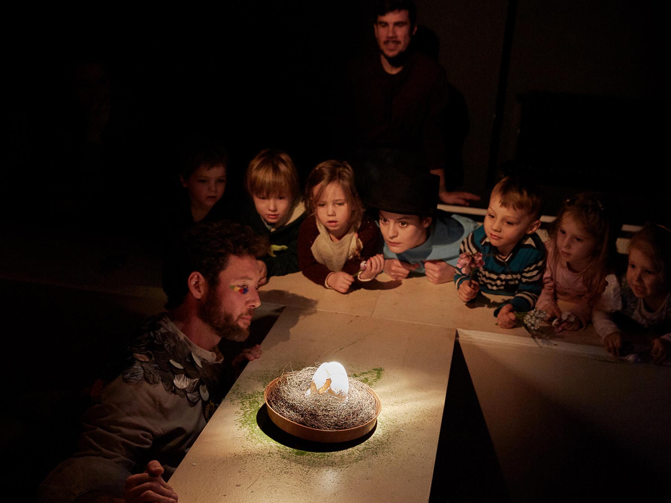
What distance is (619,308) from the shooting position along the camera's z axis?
10.4ft

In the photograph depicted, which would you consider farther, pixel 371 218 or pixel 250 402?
pixel 371 218

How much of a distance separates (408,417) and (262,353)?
2.36 ft

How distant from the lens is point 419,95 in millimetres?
4210

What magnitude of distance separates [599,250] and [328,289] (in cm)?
135

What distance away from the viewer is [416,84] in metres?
4.20

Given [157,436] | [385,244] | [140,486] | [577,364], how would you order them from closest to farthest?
1. [140,486]
2. [157,436]
3. [577,364]
4. [385,244]

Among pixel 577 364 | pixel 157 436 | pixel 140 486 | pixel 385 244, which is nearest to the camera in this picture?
pixel 140 486

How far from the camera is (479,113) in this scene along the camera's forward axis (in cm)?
493

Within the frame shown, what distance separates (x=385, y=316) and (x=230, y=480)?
4.44 feet

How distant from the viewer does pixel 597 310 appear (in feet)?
10.6

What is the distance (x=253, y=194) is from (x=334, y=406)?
1468mm

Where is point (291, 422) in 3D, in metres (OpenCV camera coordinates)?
(-0.14, 0.57, 2.23)

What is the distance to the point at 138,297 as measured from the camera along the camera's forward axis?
336cm

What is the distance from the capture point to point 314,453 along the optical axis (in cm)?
221

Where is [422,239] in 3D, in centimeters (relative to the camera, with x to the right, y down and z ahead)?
(46, -7, 357)

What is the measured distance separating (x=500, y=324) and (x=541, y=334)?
20cm

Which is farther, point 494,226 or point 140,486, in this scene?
point 494,226

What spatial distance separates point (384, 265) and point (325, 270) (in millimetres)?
342

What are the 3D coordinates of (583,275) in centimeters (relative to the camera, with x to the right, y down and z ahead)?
(120, 11, 324)

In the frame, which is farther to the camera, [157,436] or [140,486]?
[157,436]

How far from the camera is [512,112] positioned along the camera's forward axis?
4.92m

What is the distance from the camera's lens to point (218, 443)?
224 cm
